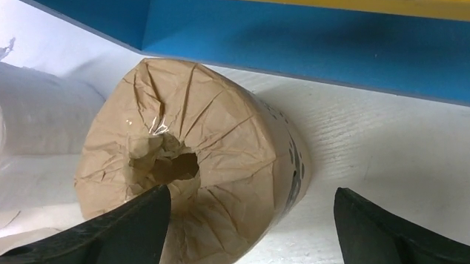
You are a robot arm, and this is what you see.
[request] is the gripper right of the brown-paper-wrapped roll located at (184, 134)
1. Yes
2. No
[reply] 1
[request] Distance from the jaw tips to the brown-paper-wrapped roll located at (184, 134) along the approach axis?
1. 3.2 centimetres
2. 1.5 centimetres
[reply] 2
